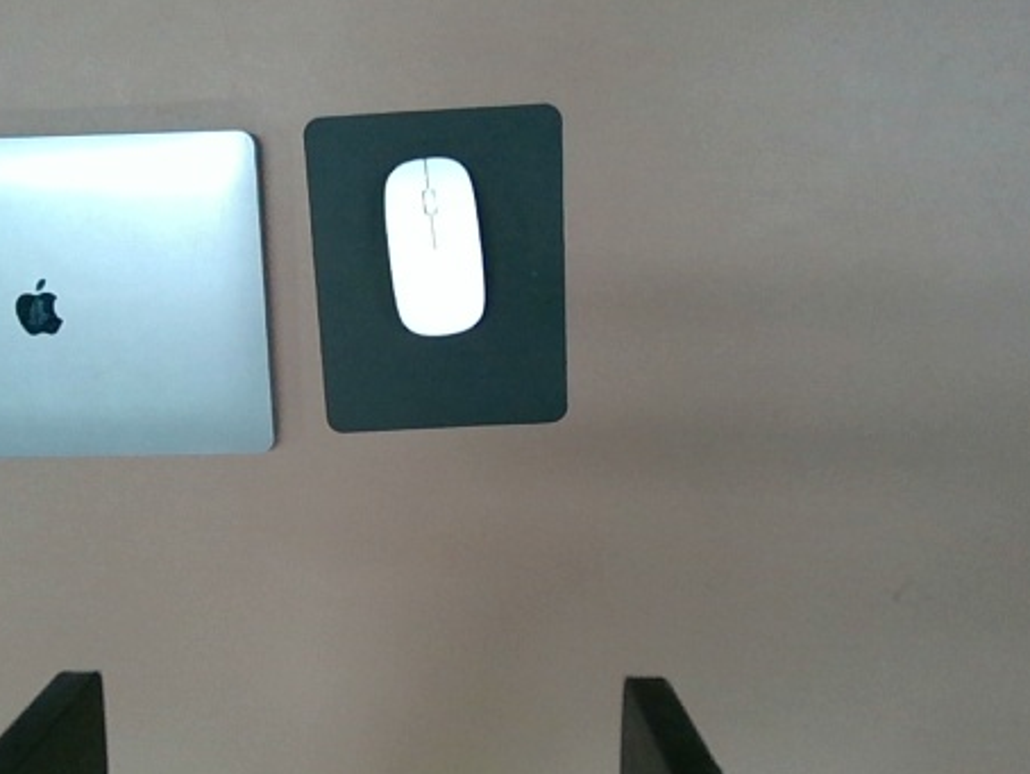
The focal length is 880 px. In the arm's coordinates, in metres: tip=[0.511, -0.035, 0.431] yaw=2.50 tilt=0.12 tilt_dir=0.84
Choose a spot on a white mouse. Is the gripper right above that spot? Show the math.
White mouse: pixel (434, 230)
Going straight down, the gripper lands at: (409, 350)
Offset right in the picture ≈ 0.018 m
Offset up in the picture ≈ 0.080 m
Picture right, in the arm's axes = (cos(yaw), sin(yaw)) = (cos(2.50), sin(2.50)) = (-0.801, 0.598)
Picture up, in the arm's axes = (-sin(yaw), cos(yaw)) = (-0.598, -0.801)
Move = offset right · picture right + offset up · picture up = 0.018 · (-0.801, 0.598) + 0.080 · (-0.598, -0.801) = (-0.062, -0.053) m
New position = tip + move = (0.511, -0.035) + (-0.062, -0.053) = (0.449, -0.088) m
Length of the move = √((-0.062)² + (-0.053)²) = 0.082 m
Lined up (within 0.02 m)? 0.082 ≥ 0.02, so no
